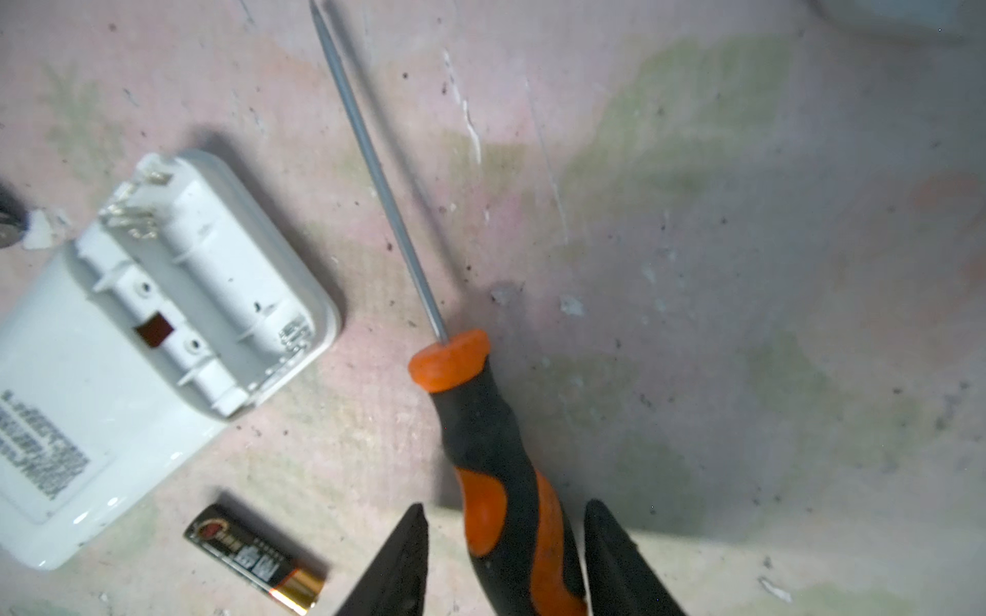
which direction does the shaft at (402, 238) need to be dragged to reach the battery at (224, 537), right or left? left
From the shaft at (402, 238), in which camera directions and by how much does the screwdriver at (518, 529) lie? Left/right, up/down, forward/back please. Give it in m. right by 0.028 m / down by 0.063 m / back by 0.009 m
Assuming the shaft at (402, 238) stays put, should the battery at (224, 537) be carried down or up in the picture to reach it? up
